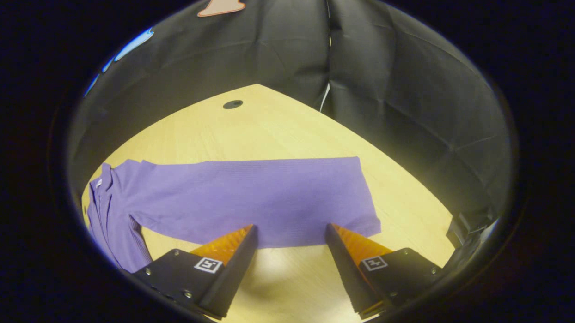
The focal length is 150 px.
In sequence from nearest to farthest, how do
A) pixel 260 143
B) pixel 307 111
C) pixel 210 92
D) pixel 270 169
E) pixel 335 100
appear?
pixel 270 169 → pixel 260 143 → pixel 307 111 → pixel 210 92 → pixel 335 100

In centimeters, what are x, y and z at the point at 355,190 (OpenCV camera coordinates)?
(8.7, 4.2, 17.1)

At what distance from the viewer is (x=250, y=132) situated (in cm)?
24.9

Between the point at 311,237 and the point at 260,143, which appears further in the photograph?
the point at 260,143

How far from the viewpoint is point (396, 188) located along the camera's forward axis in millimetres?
169

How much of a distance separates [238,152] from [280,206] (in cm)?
11.1

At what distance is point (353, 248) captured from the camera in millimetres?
86

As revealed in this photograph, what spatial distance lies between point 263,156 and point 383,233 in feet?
0.654

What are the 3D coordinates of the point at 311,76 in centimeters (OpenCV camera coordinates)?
(9.0, -36.8, 47.5)

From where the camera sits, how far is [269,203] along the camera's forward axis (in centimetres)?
16.2

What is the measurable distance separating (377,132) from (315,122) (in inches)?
12.43

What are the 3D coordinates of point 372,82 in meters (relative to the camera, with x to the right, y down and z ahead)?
(0.272, -0.292, 0.356)

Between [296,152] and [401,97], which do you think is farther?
[401,97]

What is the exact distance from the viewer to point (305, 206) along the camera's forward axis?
0.160 m

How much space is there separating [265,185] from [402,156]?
1.604 ft

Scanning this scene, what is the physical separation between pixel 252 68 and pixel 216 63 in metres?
0.128

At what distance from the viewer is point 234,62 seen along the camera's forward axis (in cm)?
35.6

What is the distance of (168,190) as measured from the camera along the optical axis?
0.526ft

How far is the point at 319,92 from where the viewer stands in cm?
53.7

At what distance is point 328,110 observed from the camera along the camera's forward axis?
557 millimetres

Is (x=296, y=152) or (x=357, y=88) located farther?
(x=357, y=88)

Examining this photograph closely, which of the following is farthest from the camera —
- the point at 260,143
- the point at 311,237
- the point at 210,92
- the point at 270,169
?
the point at 210,92

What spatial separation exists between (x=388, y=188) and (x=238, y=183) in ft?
0.667
